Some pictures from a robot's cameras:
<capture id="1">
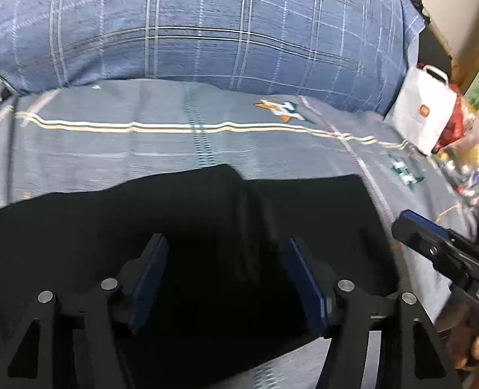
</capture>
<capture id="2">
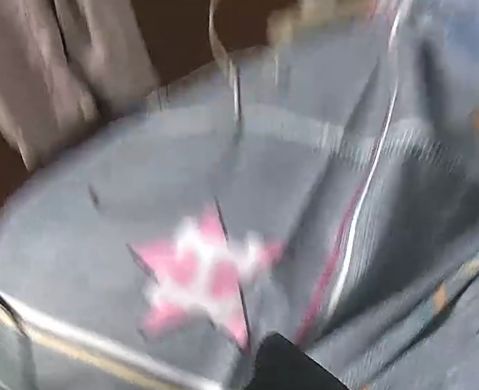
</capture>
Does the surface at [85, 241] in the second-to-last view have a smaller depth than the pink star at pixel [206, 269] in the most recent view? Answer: Yep
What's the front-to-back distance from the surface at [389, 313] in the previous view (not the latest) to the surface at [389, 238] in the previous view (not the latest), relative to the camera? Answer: 7.3 inches
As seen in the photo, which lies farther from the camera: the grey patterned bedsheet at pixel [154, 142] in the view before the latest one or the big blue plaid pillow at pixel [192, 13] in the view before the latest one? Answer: The big blue plaid pillow
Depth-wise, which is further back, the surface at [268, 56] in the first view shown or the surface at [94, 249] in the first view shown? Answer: The surface at [268, 56] in the first view shown
